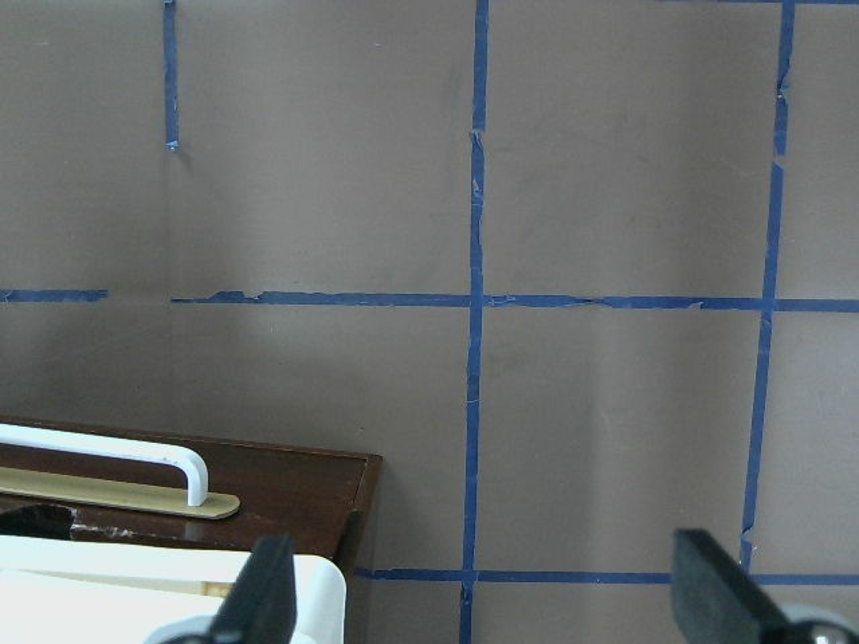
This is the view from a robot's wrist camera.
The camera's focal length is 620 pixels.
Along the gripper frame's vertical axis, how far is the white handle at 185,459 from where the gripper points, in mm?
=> down 42
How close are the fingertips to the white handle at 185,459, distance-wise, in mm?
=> 248
